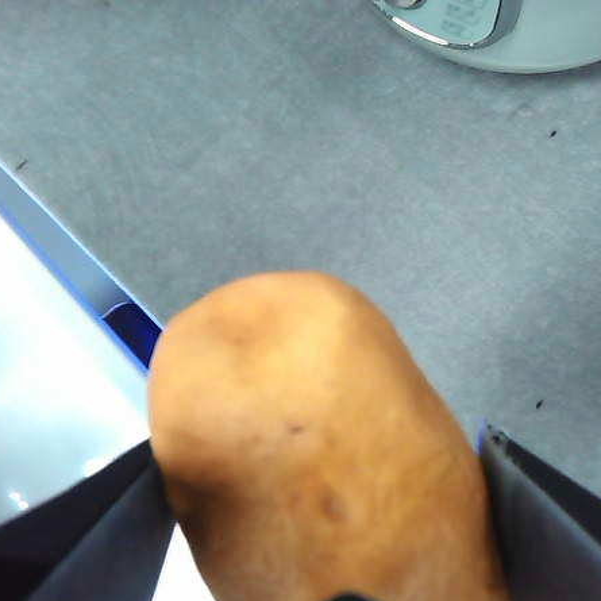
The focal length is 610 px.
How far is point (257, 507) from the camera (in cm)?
9.5
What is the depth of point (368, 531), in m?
0.092
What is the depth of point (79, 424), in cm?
36.2
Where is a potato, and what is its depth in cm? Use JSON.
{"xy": [323, 476], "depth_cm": 9.4}
